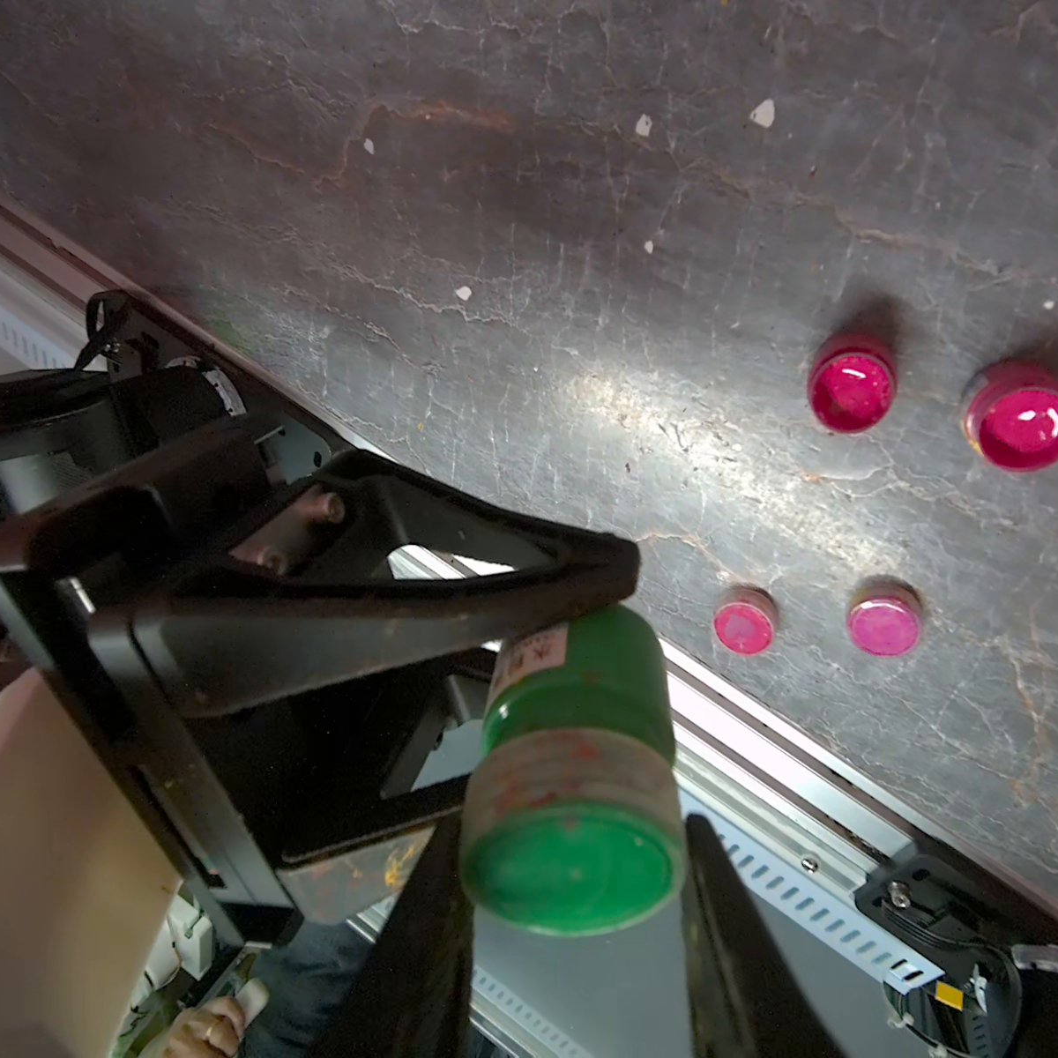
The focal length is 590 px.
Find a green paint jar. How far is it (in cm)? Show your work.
Pixel: (572, 668)
Opposite edges: (468, 784), (672, 763)
Size in pixels = √((672 - 468)² + (784 - 763)²) = 205 px
True size ≈ 3.0 cm
Distance = focal length × true size / size in pixels = 590 × 3.0 / 205 = 8.6 cm
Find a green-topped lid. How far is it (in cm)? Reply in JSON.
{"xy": [572, 865], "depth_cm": 8.2}
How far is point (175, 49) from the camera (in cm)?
31.9
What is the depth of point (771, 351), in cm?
26.4
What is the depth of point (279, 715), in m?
0.12
